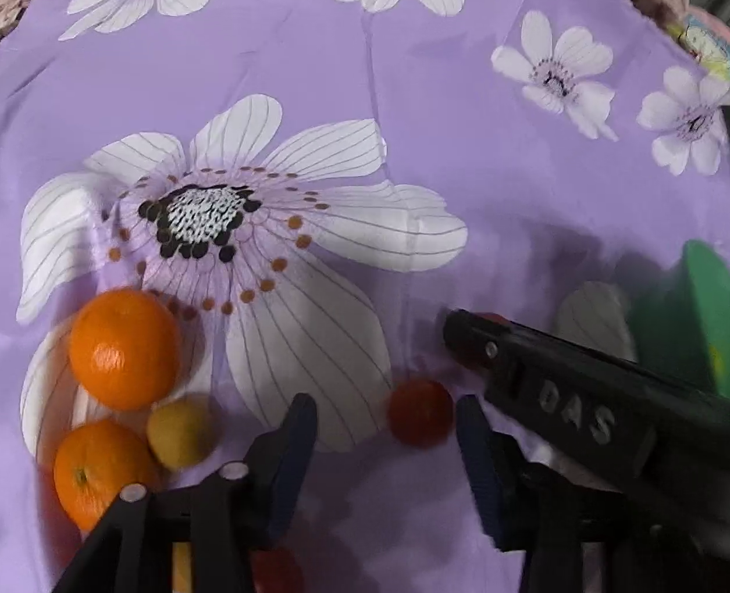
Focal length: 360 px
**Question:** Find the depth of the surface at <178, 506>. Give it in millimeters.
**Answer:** 66

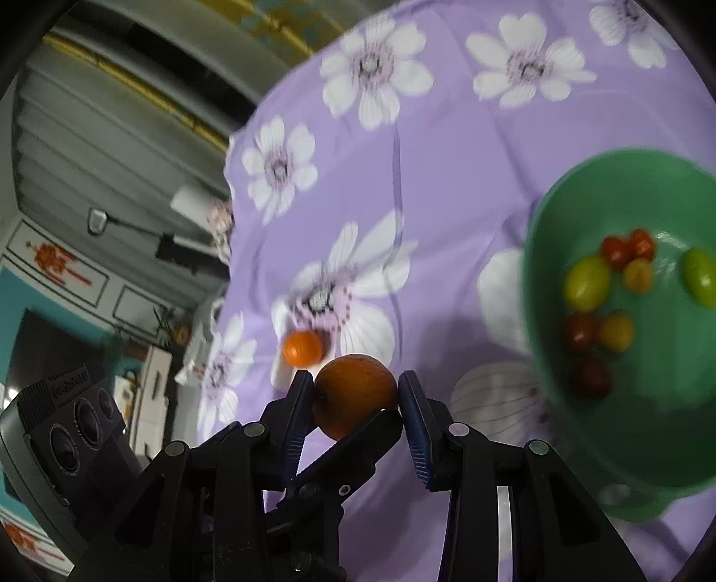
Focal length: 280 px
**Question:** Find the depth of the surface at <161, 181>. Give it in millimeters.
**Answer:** 1056

